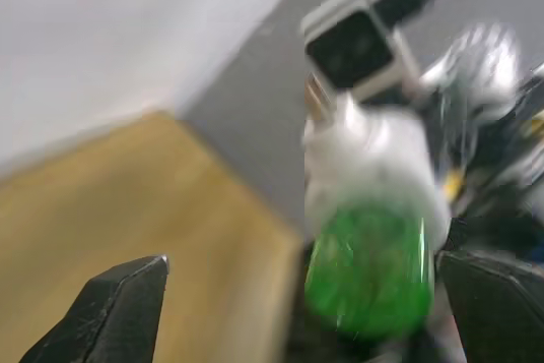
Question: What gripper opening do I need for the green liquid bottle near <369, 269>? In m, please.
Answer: 0.038 m

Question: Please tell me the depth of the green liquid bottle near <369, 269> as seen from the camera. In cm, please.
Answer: 12.3 cm

